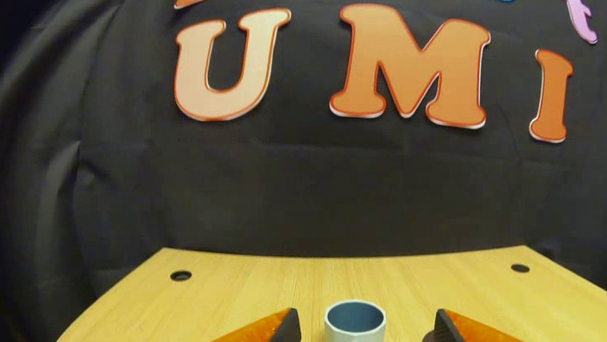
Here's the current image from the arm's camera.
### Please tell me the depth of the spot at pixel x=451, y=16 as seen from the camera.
52.2 centimetres

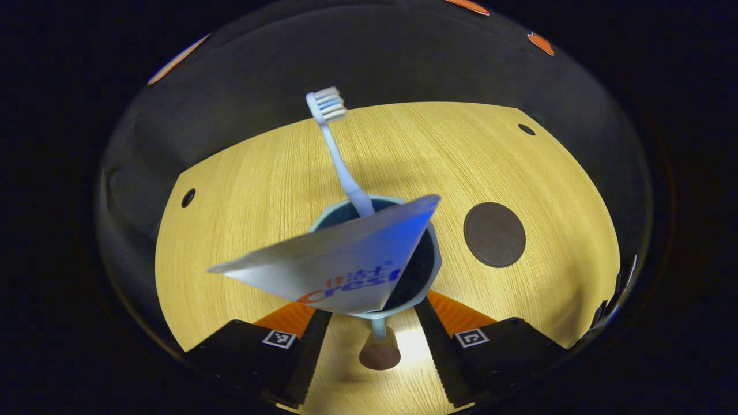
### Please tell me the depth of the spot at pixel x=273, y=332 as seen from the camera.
6.7 centimetres

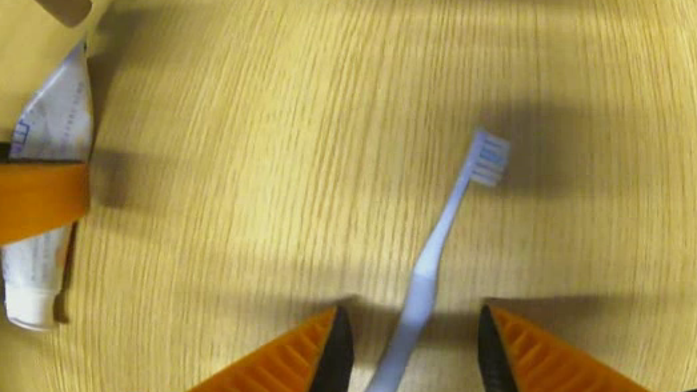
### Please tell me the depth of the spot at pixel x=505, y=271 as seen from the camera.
14.0 centimetres

